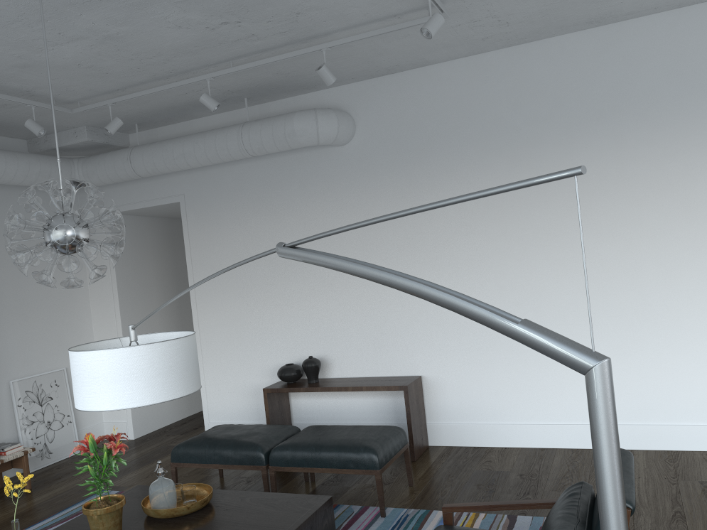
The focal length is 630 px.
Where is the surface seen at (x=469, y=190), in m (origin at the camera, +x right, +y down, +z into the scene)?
(0.96, -0.62, 5.21)

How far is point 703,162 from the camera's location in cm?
453

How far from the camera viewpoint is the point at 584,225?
4.87 m

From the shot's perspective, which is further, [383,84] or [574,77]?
[383,84]

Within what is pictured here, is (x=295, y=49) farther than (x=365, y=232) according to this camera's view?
No

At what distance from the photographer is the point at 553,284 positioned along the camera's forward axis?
4.98m

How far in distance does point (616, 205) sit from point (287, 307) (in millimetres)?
2993

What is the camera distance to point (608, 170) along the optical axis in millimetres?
4780

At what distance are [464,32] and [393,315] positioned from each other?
2.38 metres

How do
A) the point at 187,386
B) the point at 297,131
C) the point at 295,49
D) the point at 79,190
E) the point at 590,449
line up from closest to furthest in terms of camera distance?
the point at 187,386 → the point at 295,49 → the point at 590,449 → the point at 297,131 → the point at 79,190

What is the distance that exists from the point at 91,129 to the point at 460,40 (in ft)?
12.0

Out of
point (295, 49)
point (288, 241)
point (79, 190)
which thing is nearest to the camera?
point (295, 49)

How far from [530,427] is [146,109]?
433 cm

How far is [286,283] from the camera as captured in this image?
234 inches

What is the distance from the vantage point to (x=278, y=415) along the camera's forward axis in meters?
5.72

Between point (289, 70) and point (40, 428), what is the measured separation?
417cm

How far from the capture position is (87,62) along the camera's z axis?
4368mm

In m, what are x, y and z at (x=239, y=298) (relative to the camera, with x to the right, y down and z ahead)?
(-1.12, 0.33, 6.15)

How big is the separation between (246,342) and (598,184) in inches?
137

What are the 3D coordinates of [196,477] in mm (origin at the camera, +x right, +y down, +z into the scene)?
(-1312, 1778, 5262)

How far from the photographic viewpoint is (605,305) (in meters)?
4.84

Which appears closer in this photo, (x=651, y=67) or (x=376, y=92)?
(x=651, y=67)

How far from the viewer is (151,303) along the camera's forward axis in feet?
23.7
